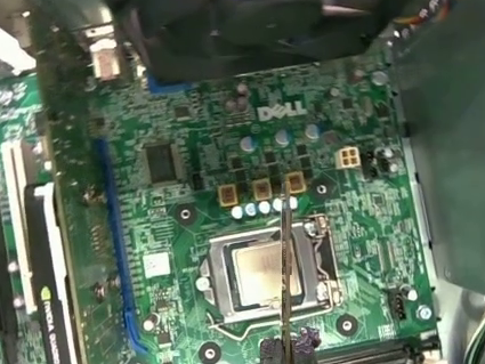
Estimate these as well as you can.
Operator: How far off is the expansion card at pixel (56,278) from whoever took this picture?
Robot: approximately 172 millimetres
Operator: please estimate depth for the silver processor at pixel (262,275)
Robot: approximately 238 millimetres
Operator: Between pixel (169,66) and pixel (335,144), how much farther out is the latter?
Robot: approximately 72 millimetres
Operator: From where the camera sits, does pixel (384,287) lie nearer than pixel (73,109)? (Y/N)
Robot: N
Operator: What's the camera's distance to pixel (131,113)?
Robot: approximately 247 millimetres
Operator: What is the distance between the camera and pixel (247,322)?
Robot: approximately 241 millimetres
